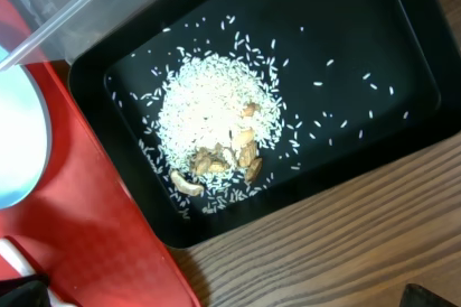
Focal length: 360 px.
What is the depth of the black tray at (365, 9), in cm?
27.5
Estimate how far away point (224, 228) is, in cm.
33.7
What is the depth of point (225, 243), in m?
0.36
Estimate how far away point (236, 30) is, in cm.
29.6
